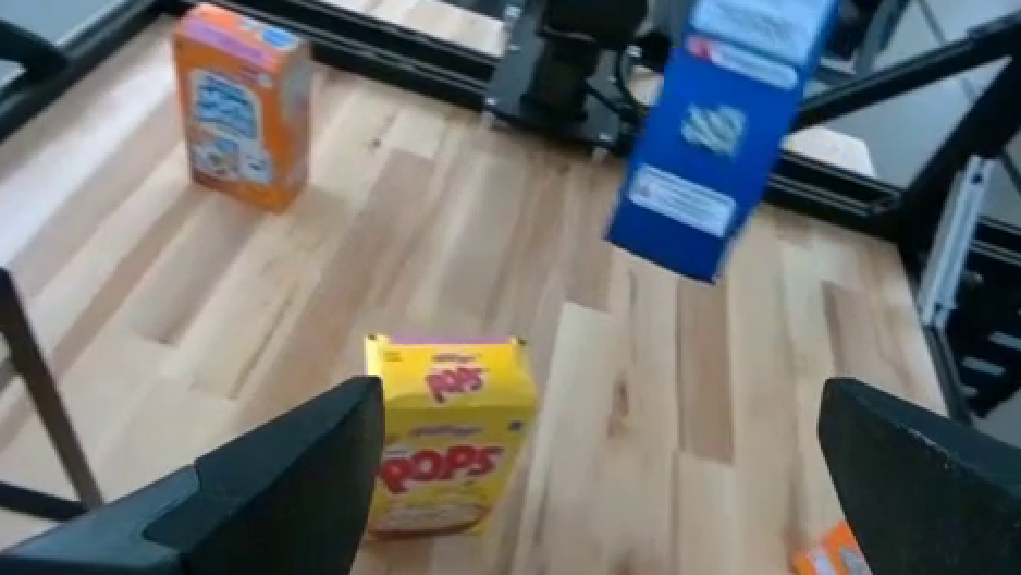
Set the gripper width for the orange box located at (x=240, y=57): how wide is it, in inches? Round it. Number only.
3
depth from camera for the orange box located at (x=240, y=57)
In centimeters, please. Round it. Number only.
43
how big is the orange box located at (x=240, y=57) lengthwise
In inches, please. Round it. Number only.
5
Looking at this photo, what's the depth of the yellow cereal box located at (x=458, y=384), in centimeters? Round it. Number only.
30
